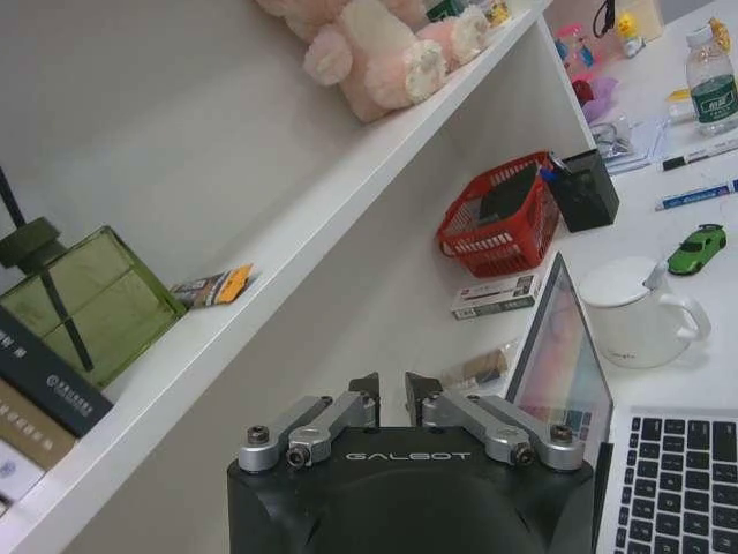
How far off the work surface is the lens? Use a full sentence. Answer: The camera is 16.5 inches above the work surface.
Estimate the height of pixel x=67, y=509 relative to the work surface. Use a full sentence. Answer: Pixel x=67, y=509 is 13.3 inches above the work surface.
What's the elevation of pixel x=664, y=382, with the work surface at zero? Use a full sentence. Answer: Measured up from the work surface, pixel x=664, y=382 is at 0.0 inches.
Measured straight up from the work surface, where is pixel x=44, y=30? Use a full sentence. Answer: Relative to the work surface, the height of pixel x=44, y=30 is 24.1 inches.
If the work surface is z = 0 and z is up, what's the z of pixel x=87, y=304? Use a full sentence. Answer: Measured up from the work surface, pixel x=87, y=304 is at 15.5 inches.
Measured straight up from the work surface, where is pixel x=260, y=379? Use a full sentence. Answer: Pixel x=260, y=379 is 7.7 inches above the work surface.
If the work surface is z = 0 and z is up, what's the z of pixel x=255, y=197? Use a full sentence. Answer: Measured up from the work surface, pixel x=255, y=197 is at 14.3 inches.
